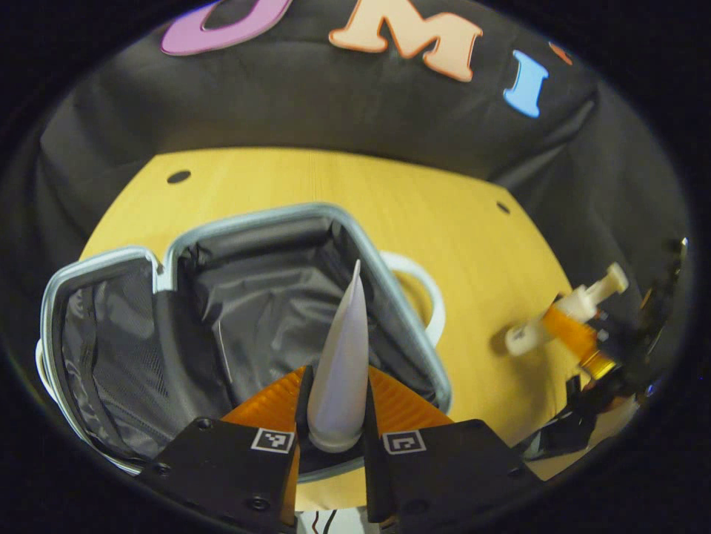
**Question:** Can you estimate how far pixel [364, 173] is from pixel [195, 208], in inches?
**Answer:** About 14 in

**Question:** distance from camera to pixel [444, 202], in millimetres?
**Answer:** About 502 mm

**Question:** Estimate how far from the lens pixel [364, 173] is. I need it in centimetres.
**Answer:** About 48 cm

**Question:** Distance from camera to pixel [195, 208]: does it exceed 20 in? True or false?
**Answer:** False

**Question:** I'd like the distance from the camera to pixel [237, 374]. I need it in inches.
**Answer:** About 8 in

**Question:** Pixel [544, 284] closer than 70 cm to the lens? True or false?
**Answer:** True

